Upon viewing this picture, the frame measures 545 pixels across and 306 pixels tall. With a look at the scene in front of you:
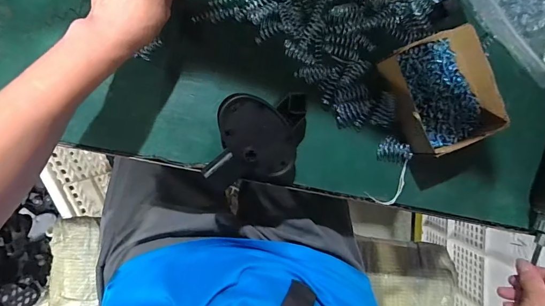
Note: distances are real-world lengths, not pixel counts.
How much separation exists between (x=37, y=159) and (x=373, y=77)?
0.362 meters

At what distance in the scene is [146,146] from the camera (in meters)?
0.394

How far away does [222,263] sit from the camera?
1.339ft

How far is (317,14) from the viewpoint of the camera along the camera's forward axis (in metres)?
0.403

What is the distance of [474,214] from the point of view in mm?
462

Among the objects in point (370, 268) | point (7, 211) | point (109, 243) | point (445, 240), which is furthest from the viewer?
point (445, 240)

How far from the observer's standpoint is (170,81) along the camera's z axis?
39.9 centimetres

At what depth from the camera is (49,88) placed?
0.898 ft

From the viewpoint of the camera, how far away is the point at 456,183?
1.482ft

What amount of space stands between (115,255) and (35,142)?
250 mm

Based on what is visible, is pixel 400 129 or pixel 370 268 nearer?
pixel 400 129

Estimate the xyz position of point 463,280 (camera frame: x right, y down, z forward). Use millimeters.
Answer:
(496, 331, 931)

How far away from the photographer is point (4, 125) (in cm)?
25.4

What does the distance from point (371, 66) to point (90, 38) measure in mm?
306

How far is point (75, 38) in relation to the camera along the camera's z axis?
11.64 inches

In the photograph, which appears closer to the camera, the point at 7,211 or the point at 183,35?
the point at 7,211

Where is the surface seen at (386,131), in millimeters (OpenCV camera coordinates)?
(139, -27, 428)

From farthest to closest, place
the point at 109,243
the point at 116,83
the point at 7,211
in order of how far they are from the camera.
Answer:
the point at 109,243
the point at 116,83
the point at 7,211

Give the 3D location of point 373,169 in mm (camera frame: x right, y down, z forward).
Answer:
(125, 19, 433)

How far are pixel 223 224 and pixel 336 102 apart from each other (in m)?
0.221

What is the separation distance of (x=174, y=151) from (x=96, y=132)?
90 millimetres

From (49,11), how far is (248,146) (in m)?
0.273
